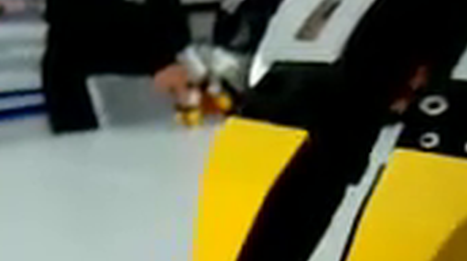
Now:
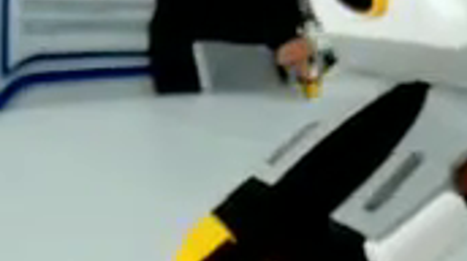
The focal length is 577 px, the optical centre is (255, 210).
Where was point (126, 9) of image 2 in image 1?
[19, 48]
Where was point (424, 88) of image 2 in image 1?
moved
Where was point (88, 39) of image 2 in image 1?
out of view
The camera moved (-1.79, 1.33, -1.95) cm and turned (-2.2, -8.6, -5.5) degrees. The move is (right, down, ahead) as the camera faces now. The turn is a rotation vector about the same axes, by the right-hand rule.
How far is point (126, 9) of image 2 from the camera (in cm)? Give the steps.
Same point in image 1: (19, 48)
Lens distortion: too large to triangulate
Depth ≈ 254.6 cm
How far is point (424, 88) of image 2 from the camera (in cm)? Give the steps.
Same point in image 1: it moved, so can't triangulate
Depth ≈ 19.6 cm
